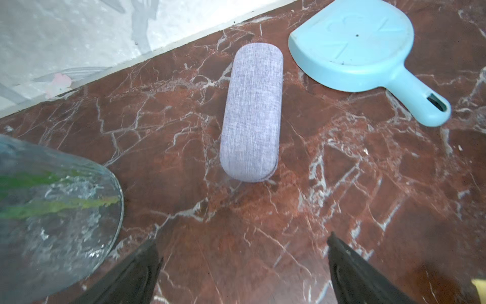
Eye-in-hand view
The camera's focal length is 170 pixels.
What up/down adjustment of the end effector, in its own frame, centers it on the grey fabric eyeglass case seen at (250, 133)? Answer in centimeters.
Up 2.5 centimeters.
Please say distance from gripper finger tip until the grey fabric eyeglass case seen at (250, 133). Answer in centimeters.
10.3 centimeters.
